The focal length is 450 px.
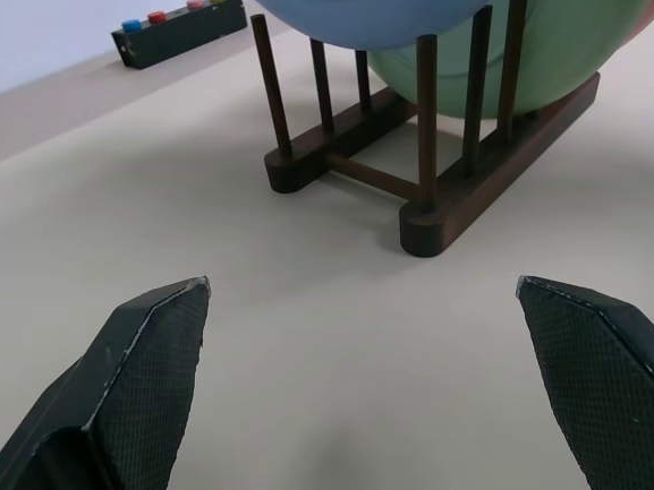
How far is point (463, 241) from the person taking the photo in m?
0.23

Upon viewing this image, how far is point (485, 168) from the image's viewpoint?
9.61 inches

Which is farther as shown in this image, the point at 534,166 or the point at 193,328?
the point at 534,166

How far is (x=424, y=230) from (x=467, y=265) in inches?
1.02

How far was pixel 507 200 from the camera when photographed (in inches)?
9.71

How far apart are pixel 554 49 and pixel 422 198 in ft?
0.34

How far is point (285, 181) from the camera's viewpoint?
0.28 m

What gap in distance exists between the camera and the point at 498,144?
260 mm

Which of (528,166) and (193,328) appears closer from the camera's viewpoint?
(193,328)

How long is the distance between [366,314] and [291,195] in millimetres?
112

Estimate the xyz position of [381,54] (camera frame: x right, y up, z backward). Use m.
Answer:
(0.034, 0.121, -0.285)

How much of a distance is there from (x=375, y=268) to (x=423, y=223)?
0.03 m

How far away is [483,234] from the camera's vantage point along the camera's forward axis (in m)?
0.23

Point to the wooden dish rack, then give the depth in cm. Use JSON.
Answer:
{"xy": [434, 174], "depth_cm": 21.1}

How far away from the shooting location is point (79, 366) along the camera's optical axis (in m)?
0.06

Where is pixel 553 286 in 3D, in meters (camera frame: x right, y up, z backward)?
(0.045, -0.008, -0.090)

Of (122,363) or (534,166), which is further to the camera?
(534,166)

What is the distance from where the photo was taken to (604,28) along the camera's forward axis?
0.703 ft
